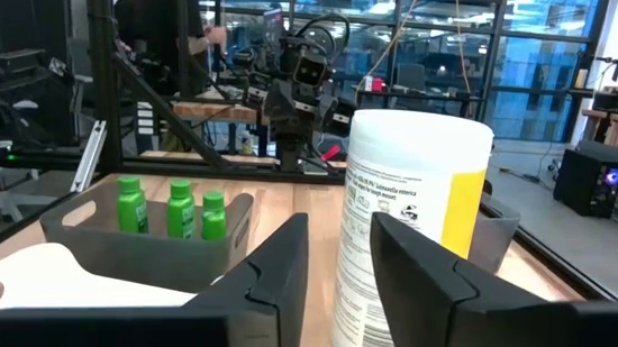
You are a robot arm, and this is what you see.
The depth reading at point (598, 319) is 1.4 inches.
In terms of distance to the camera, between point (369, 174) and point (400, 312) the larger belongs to point (369, 174).
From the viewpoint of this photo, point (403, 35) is 172.6 inches away.
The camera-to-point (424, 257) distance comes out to 3.0 inches.
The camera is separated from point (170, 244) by 13.4 inches.
